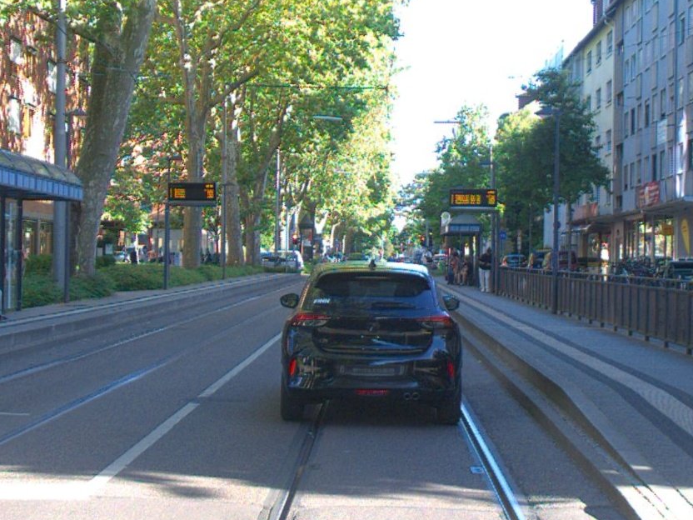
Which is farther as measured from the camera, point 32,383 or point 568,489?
point 32,383

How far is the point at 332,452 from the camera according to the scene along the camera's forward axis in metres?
10.5

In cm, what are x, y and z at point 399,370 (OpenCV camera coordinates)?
(46, 91, 1165)

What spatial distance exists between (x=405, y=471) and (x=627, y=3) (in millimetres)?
67661

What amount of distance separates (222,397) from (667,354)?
6.24 m

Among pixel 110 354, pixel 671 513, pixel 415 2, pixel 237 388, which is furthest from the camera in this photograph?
pixel 415 2

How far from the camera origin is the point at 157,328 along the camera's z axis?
27570mm

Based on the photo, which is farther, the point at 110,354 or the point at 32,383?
the point at 110,354

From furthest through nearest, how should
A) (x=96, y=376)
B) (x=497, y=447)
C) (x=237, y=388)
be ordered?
(x=96, y=376)
(x=237, y=388)
(x=497, y=447)

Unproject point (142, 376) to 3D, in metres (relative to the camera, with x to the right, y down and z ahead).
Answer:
(-2.55, 1.39, 16.82)

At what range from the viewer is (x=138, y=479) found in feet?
29.8

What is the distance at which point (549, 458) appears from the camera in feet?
33.3

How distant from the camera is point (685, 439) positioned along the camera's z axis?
32.4ft

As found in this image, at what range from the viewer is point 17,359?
62.7ft

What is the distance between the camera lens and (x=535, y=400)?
13.4 metres

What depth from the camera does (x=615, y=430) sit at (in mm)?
10346

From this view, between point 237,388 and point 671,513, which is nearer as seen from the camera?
point 671,513

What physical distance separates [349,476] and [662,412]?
124 inches

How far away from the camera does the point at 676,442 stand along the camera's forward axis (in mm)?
9823

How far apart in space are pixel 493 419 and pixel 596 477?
11.1 feet

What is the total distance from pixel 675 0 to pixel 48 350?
46.8m

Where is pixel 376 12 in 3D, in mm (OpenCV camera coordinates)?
(1217, -9717, 55481)

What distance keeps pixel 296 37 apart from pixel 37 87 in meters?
17.4
